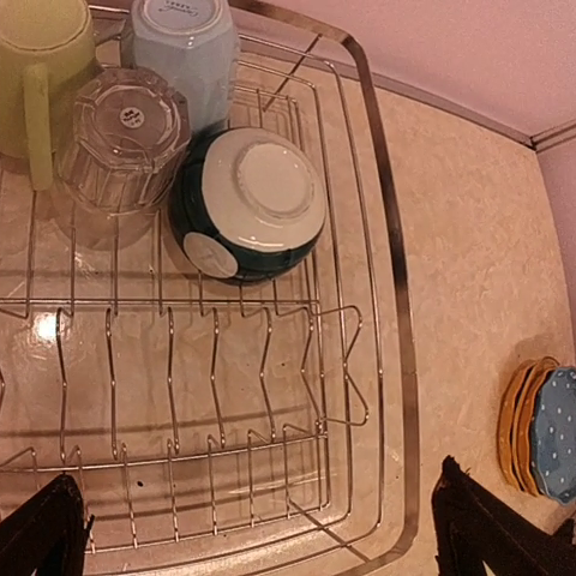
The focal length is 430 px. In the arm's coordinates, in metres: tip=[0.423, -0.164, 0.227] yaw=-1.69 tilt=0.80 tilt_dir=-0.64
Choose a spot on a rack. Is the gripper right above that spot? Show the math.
Rack: pixel (222, 419)
Going straight down, the gripper lands at: (117, 420)
Error right in the image ≈ 0.081 m
Error up in the image ≈ -0.001 m
Image right, in the arm's axes = (cos(yaw), sin(yaw)) = (cos(-1.69), sin(-1.69)) = (-0.119, -0.993)
Image up, in the arm's axes = (-sin(yaw), cos(yaw)) = (0.993, -0.119)
Move = error right × image right + error up × image up = 0.081 × (-0.119, -0.993) + (-0.001) × (0.993, -0.119) = (-0.011, -0.080) m
Target = tip + move = (0.423, -0.164) + (-0.011, -0.080) = (0.412, -0.244) m
Length of the move = √((-0.011)² + (-0.080)²) = 0.081 m
Lined up (within 0.02 m)? 0.081 ≥ 0.02, so no
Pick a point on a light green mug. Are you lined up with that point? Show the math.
Light green mug: pixel (36, 51)
Going straight down, the gripper lands at: (117, 420)
Error right in the image ≈ -0.078 m
Error up in the image ≈ 0.186 m
Image right, in the arm's axes = (cos(yaw), sin(yaw)) = (cos(-1.69), sin(-1.69)) = (-0.119, -0.993)
Image up, in the arm's axes = (-sin(yaw), cos(yaw)) = (0.993, -0.119)
Move = error right × image right + error up × image up = -0.078 × (-0.119, -0.993) + 0.186 × (0.993, -0.119) = (0.194, 0.055) m
Target = tip + move = (0.423, -0.164) + (0.194, 0.055) = (0.617, -0.109) m
Length of the move = √(0.194² + 0.055²) = 0.202 m
Lined up (within 0.02 m)? 0.202 ≥ 0.02, so no
